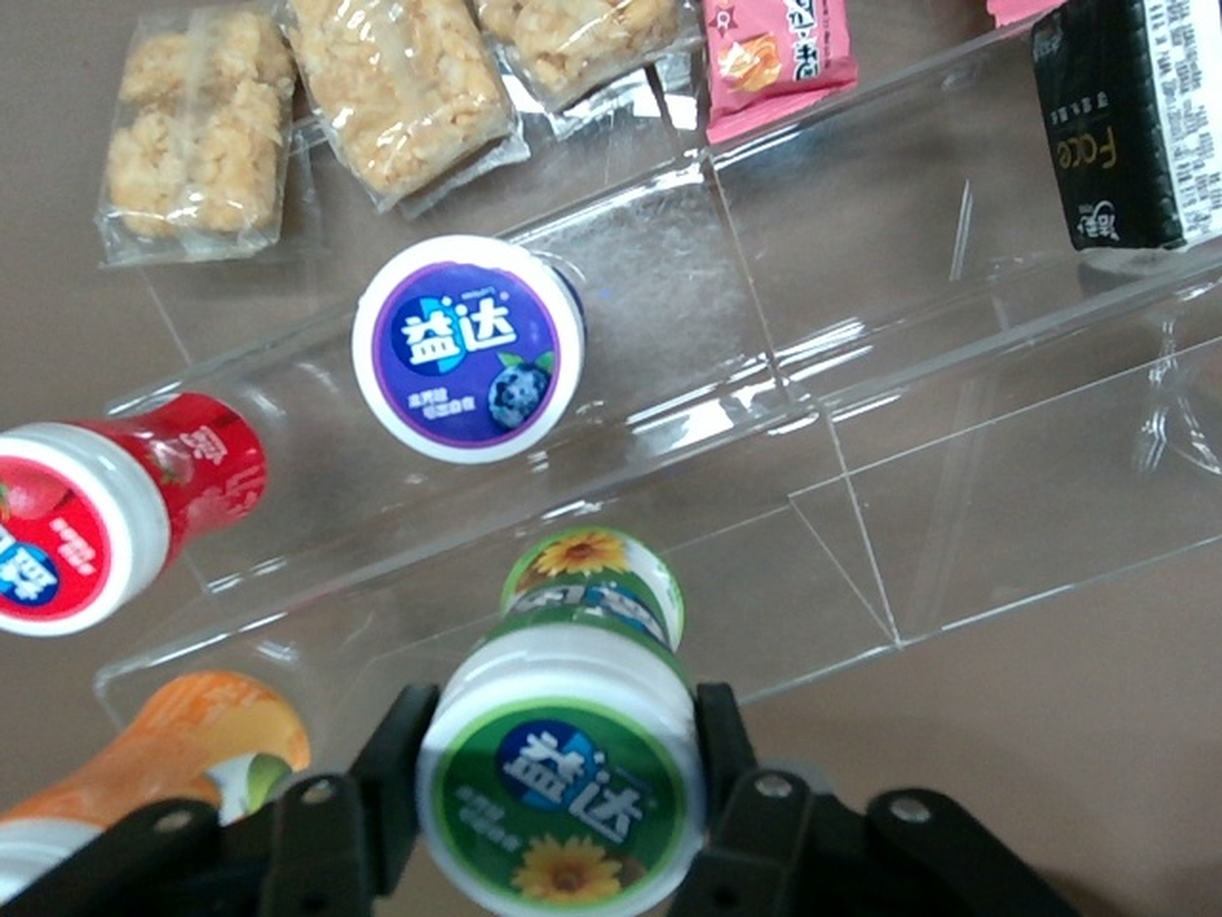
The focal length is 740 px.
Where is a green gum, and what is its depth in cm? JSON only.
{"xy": [558, 770], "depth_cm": 12.4}
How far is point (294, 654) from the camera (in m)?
0.246
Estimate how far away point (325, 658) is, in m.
0.271
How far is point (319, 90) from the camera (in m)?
0.293
